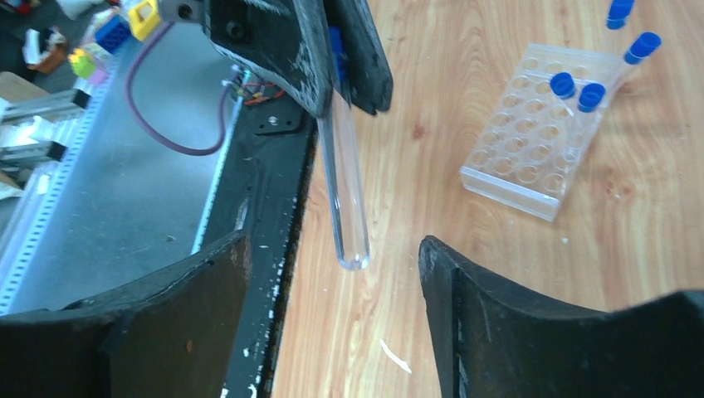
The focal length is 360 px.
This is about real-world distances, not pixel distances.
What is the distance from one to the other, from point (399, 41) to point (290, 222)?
0.244 m

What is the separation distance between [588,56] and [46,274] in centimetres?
71.4

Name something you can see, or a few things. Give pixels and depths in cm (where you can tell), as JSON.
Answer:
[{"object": "clear tube rack", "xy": [523, 157]}, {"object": "black base rail", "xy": [266, 166], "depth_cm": 42.1}]

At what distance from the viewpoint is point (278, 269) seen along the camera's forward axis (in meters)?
0.363

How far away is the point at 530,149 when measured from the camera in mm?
274

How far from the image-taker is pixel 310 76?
11.1 centimetres

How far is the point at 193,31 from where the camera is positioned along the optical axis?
2.006 feet

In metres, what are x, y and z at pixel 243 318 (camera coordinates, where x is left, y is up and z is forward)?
(0.106, -0.123, 0.358)

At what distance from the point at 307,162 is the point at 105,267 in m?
0.314

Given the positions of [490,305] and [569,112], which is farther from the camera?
[569,112]

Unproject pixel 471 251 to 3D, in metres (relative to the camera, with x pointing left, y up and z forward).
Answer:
(-0.102, -0.045, 0.295)

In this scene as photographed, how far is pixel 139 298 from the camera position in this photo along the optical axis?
0.079 meters

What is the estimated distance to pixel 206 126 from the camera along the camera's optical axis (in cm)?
49.6

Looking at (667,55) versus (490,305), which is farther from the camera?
(667,55)

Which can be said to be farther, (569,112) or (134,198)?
(134,198)

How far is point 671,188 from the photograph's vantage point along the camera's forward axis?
255 millimetres

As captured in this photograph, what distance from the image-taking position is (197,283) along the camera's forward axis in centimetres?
9.7

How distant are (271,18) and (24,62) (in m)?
4.238
